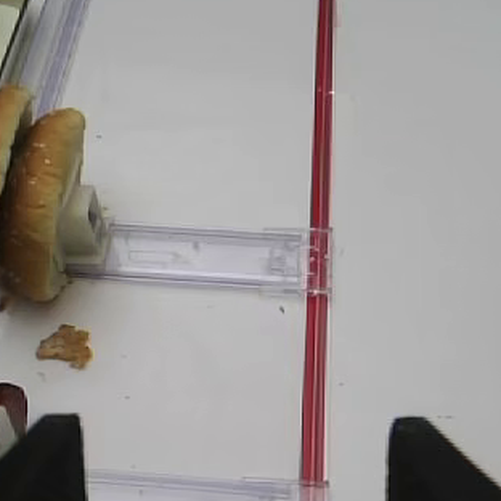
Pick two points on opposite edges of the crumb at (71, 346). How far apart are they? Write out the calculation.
Real size ≈ 2.6 cm
Edge pixels: (42, 339), (93, 352)
Apparent size = √((93 − 42)² + (352 − 339)²) = 53 px
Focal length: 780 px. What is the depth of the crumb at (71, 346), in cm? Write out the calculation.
Distance = focal length × real size ÷ apparent size = 780 × 2.6 ÷ 53 = 38.3 cm
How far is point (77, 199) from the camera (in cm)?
36.5
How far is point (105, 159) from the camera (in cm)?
44.1
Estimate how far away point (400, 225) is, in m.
0.413
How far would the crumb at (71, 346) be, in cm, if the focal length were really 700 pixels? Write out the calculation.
Distance = focal length × real size ÷ apparent size = 700 × 2.6 ÷ 53 = 34.3 cm
